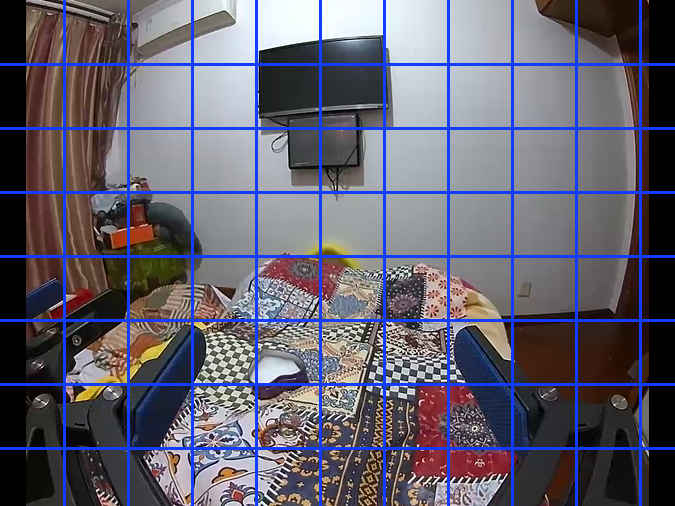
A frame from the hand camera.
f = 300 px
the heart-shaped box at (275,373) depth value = 0.48 m
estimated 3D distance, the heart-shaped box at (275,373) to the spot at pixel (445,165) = 1.40 m
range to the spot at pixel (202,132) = 1.68 m
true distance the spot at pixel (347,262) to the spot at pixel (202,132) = 1.25 m
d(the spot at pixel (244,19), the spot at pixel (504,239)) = 2.13 m
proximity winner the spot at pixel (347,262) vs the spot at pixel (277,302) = the spot at pixel (277,302)
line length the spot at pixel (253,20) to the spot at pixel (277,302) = 1.77 m
